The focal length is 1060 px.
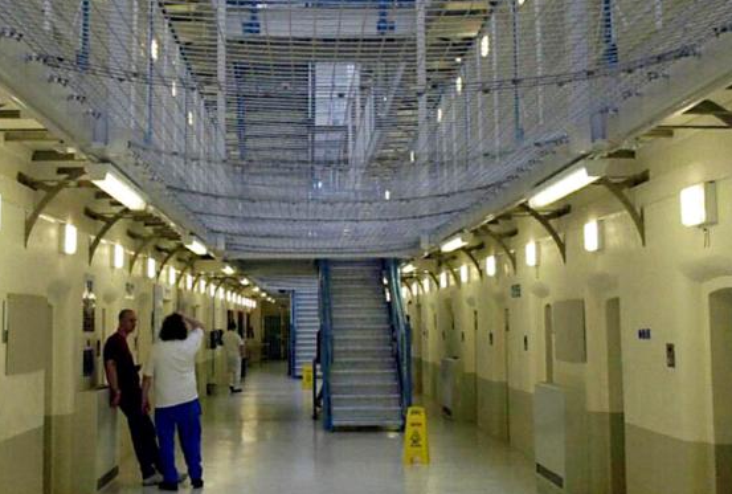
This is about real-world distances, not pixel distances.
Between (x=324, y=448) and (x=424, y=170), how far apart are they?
321 cm

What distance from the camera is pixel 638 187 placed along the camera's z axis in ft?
22.0

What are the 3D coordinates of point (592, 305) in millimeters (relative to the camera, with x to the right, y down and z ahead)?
(1645, 422, 7896)

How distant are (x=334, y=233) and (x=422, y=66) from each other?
207 inches

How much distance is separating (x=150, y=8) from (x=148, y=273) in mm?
6593

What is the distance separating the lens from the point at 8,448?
6096 mm

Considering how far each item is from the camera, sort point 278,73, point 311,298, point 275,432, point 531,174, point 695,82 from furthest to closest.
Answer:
point 311,298, point 275,432, point 278,73, point 531,174, point 695,82

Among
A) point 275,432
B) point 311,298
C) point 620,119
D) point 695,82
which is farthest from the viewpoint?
point 311,298

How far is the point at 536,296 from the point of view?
31.3ft

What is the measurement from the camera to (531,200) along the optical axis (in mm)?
6020

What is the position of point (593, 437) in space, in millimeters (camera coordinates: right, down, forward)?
(1658, 1391, 7956)

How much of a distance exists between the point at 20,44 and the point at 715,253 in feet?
12.1

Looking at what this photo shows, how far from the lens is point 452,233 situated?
8777mm

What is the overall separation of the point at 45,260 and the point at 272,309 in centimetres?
2941

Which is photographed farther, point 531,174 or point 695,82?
point 531,174

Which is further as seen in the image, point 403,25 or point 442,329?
point 442,329

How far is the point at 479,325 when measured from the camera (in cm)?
1238

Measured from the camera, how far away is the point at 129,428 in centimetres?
937

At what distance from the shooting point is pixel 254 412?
14.7 m

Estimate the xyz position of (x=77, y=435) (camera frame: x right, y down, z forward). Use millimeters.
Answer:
(-2113, 1377, 7693)

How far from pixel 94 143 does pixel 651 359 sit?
3.74m

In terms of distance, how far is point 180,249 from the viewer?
41.9ft

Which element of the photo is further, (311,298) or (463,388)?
(311,298)
